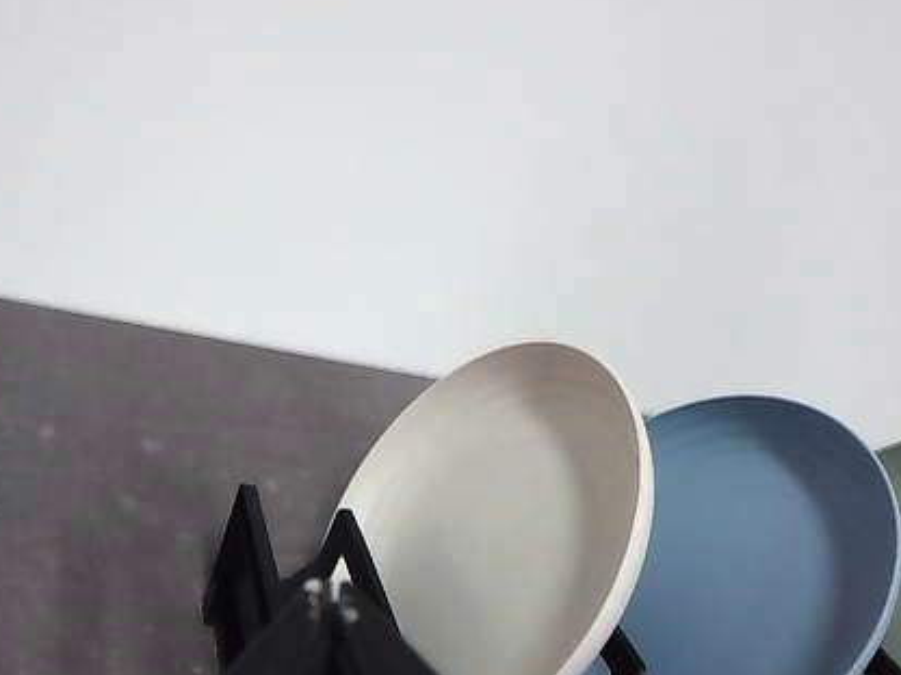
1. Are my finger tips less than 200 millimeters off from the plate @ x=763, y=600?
Nope.
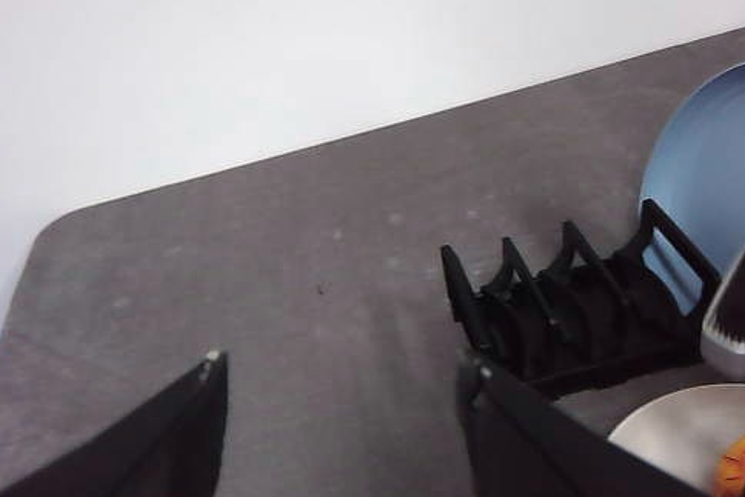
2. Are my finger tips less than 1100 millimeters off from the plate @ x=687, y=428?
Yep.
